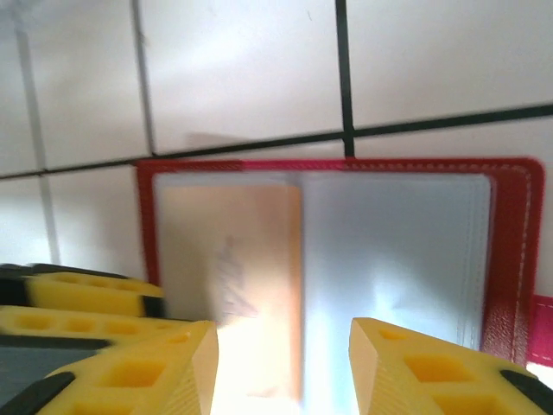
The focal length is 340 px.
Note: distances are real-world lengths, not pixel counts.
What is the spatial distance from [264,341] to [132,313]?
0.055 metres

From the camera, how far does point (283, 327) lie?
0.431 ft

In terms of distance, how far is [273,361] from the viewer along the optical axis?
135 millimetres

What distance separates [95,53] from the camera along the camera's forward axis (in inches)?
7.07

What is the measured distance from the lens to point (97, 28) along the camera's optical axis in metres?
0.176

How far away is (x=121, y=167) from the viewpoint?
18.2 centimetres

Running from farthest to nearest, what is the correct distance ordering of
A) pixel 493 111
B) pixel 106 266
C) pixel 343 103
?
1. pixel 106 266
2. pixel 343 103
3. pixel 493 111

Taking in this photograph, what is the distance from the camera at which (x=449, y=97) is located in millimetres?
107

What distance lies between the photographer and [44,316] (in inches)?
4.03

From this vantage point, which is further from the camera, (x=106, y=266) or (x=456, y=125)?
(x=106, y=266)

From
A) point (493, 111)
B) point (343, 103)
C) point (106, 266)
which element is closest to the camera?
point (493, 111)

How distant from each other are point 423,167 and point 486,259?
0.034 meters

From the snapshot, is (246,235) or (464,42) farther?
(246,235)

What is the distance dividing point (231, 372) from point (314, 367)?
0.036m

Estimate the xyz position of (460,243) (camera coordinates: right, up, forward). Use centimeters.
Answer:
(5.6, -1.0, 10.2)

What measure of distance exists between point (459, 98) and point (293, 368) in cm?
11.3

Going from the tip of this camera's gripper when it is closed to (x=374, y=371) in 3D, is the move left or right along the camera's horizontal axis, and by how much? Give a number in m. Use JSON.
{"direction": "right", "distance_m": 0.019}

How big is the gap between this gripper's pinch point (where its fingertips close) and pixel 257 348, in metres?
0.048

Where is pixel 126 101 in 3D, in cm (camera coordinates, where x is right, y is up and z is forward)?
(-7.6, 5.6, 17.3)

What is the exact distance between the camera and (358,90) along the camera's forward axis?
0.119m

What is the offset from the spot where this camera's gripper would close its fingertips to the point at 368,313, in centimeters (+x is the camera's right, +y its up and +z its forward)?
(3.0, -0.1, 2.6)

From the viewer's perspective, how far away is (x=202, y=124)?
0.501ft

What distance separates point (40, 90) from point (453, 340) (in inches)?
9.90

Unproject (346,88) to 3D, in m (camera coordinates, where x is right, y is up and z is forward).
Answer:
(0.025, 0.044, 0.121)

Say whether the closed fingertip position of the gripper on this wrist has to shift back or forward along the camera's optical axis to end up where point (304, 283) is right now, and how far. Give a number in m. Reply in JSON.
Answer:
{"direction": "forward", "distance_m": 0.036}

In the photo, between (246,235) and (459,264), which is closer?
(459,264)

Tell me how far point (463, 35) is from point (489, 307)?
0.083 m
